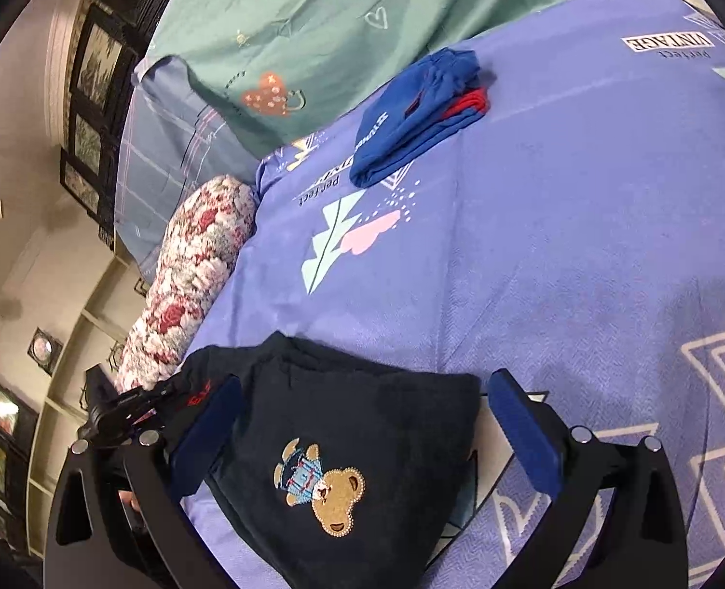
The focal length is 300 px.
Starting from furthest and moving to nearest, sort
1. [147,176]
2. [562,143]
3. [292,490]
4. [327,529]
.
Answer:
[147,176]
[562,143]
[292,490]
[327,529]

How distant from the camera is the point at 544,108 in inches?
8.55

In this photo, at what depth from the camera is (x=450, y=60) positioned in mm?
278

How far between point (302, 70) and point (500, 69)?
0.438 meters

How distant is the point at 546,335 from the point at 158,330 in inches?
28.81

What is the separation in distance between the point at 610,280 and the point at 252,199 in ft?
2.724

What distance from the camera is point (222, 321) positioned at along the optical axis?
567 millimetres

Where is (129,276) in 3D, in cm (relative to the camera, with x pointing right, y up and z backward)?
(-202.7, 15.0, -200.3)

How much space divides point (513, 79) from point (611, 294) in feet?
1.024

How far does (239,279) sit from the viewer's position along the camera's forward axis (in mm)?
595

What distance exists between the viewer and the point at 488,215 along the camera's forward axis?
213 mm

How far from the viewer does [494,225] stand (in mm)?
204

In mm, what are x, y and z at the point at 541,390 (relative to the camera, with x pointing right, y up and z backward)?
(89, -48, -122)

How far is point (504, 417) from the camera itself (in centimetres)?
9.3

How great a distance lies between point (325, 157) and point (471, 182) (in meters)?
0.393

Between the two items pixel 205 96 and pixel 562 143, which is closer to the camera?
pixel 562 143

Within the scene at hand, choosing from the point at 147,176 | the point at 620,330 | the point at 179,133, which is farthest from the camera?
the point at 147,176

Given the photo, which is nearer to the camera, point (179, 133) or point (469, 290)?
point (469, 290)

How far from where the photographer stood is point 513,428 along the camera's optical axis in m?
0.086

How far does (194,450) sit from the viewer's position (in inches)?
2.85

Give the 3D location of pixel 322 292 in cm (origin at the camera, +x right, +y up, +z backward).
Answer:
(-4.6, 0.2, -33.7)

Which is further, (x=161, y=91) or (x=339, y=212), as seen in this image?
(x=161, y=91)

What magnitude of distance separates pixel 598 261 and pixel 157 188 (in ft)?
4.435
